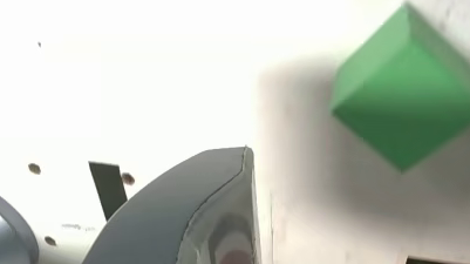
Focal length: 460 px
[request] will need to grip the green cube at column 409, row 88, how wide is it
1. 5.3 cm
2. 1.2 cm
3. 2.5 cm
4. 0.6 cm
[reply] 1. 5.3 cm
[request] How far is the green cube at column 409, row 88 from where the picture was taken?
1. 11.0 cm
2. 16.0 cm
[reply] 2. 16.0 cm
